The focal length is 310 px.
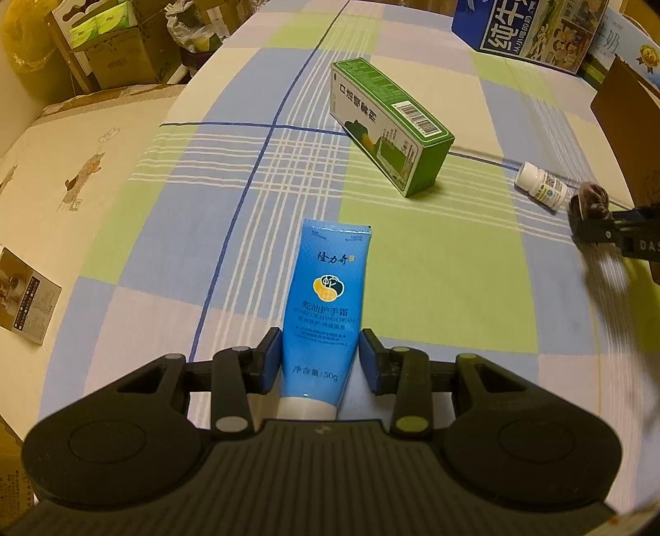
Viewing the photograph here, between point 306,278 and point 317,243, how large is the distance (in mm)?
26

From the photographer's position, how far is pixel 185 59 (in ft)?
2.753

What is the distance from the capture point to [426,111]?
0.191 metres

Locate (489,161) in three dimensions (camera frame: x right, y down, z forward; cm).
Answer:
(15.5, -9.4, 24.6)

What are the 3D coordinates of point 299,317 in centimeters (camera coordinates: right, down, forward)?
(-1.3, 2.9, 16.1)

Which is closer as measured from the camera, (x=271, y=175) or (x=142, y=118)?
(x=271, y=175)

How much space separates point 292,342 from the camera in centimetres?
15.4

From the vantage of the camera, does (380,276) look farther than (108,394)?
Yes

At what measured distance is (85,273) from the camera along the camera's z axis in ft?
0.620

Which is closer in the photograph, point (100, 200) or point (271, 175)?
point (271, 175)

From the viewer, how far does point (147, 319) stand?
6.91 inches

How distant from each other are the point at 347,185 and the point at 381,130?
0.162 feet

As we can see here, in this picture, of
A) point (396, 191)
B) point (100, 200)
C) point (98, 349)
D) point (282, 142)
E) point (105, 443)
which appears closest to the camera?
point (105, 443)

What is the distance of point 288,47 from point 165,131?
0.206 meters

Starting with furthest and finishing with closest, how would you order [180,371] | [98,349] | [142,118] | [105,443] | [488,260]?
[142,118]
[488,260]
[98,349]
[180,371]
[105,443]

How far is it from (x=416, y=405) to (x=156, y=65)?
1169 mm

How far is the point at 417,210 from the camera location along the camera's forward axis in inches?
8.62

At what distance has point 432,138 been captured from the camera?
0.179 meters

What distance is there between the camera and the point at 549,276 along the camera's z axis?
0.632 feet

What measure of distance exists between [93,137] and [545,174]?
1.065 m

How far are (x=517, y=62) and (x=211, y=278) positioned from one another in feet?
1.842

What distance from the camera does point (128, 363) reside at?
0.161m

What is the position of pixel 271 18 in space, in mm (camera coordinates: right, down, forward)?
(-88, -414, 396)
